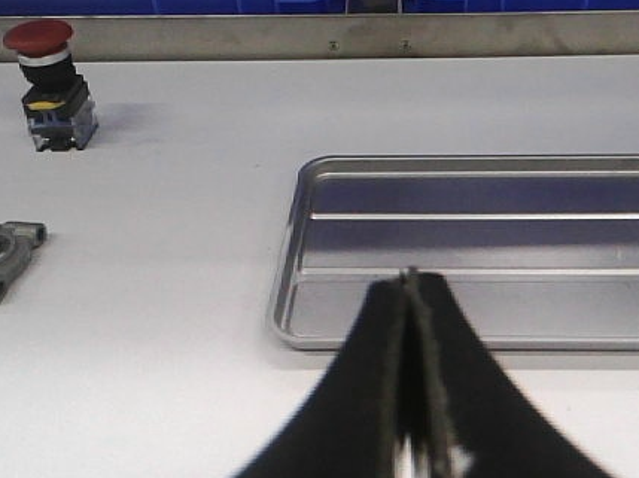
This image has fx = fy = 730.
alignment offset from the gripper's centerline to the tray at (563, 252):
82 mm to the right, 113 mm down
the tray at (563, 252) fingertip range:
263 mm
